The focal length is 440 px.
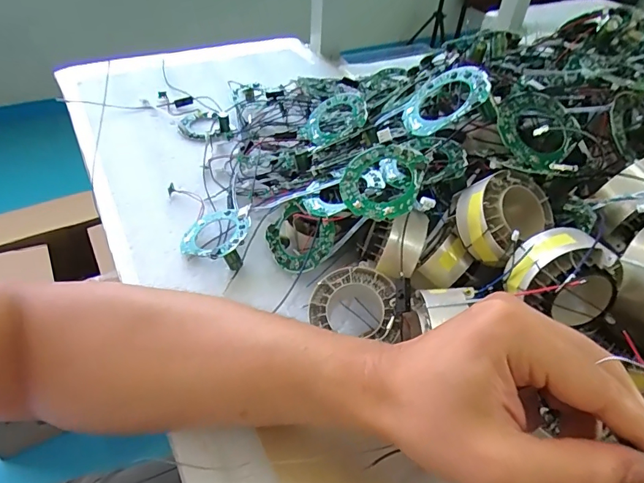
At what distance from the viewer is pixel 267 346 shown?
24.5 cm

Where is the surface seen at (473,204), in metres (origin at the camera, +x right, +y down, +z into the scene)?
(0.105, -0.026, 0.309)

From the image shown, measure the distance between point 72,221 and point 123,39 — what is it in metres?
0.760

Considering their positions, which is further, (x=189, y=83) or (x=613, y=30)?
(x=189, y=83)

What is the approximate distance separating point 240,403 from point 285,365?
35 millimetres

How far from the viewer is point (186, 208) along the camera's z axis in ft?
1.457

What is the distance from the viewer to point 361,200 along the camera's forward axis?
32.7 centimetres

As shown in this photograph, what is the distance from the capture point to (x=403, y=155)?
33.5 cm

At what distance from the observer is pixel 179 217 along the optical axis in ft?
1.418

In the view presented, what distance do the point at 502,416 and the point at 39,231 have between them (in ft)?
4.516

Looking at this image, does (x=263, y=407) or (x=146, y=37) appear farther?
(x=146, y=37)

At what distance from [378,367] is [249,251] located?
0.683 feet

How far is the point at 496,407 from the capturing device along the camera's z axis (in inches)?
7.18

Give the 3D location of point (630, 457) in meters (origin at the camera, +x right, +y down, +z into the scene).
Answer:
(0.124, 0.087, 0.179)

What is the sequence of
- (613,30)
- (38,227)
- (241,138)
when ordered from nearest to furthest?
(613,30) → (241,138) → (38,227)

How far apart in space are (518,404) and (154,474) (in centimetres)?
38.0

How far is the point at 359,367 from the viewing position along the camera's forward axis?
0.749ft

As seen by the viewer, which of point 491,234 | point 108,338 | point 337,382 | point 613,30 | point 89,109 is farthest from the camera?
point 89,109

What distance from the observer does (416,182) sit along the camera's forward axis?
0.317 m

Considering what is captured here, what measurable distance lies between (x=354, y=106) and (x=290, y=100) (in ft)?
0.499

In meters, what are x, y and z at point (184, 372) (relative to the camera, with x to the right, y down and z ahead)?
(-0.078, 0.074, 0.252)

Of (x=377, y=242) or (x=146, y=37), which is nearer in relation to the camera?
(x=377, y=242)

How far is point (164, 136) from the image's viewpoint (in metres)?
0.548
